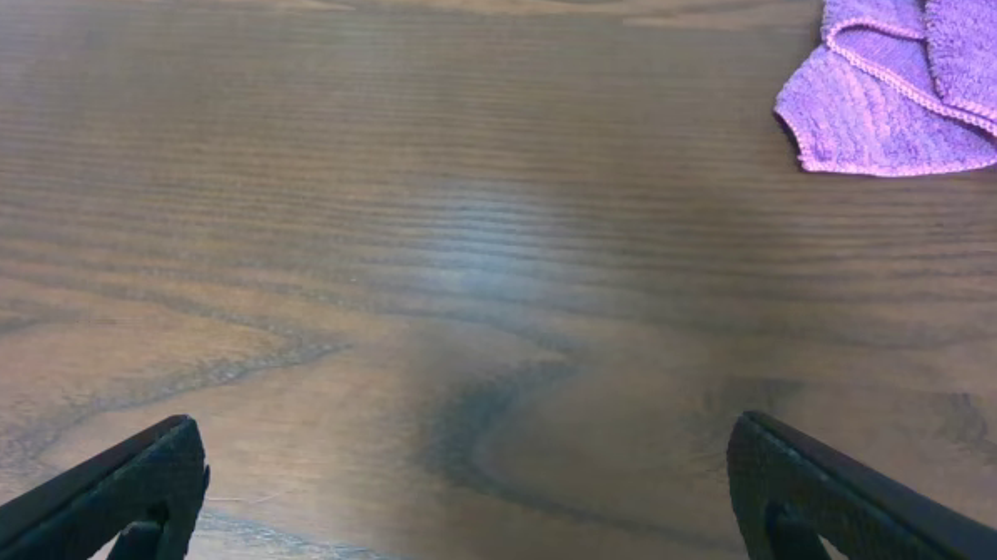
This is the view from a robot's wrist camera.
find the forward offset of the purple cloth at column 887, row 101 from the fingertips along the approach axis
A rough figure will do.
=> 7 inches
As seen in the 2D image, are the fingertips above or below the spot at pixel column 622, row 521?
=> above
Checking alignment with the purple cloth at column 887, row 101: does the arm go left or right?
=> right
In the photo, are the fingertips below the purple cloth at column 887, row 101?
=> yes
